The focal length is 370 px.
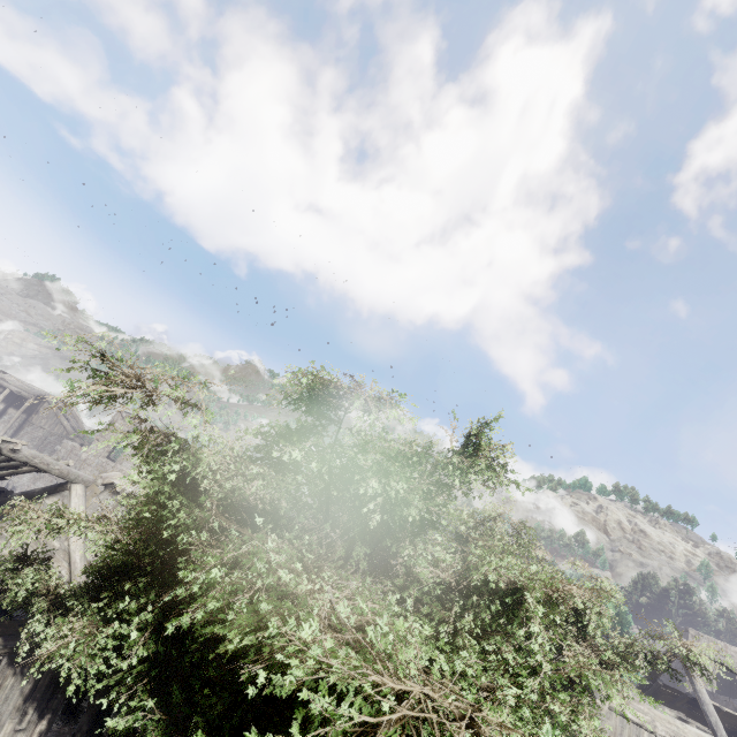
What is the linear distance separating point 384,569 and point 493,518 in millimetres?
8000

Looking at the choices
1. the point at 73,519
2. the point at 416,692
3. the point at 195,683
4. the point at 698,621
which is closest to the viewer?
the point at 416,692

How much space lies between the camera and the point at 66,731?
461 inches

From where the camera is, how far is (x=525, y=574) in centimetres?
416

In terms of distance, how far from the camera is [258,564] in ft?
10.2

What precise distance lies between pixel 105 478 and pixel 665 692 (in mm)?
30535

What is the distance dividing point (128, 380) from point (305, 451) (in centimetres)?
217

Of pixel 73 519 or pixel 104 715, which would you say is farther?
pixel 104 715

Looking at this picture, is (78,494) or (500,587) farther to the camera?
(78,494)

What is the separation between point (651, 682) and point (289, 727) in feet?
85.1

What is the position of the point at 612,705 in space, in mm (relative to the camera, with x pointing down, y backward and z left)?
(13097, -14328, -9470)

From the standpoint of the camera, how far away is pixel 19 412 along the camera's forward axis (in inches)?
1512

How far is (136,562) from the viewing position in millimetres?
6812

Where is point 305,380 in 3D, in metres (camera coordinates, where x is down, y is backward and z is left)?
(0.13, -3.95, 0.67)

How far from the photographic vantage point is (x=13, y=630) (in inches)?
355

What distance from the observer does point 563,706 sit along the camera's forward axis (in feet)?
11.8

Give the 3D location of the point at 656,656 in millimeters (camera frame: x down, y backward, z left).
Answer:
(7969, -10180, -7969)

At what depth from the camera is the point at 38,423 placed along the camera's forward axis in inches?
1597

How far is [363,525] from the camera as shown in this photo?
4.52m

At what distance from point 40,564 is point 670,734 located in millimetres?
21267

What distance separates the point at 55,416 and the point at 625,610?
58106mm

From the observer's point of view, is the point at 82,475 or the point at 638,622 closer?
the point at 82,475

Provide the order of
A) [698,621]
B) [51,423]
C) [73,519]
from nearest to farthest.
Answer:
[73,519] → [51,423] → [698,621]
